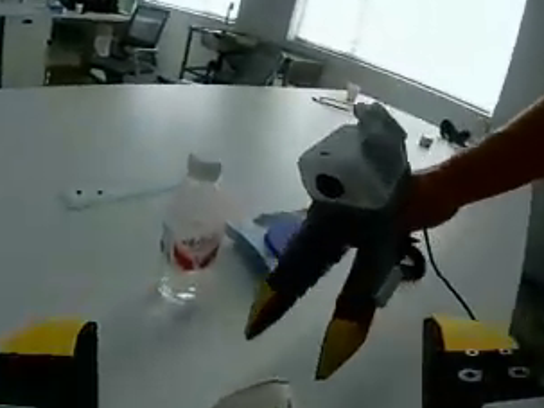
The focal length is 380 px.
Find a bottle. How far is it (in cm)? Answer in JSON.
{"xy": [191, 232], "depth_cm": 34.5}
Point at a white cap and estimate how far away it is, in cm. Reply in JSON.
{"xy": [200, 169], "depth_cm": 33.6}
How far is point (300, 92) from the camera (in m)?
1.749
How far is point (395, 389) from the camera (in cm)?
33.4
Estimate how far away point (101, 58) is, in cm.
314.6
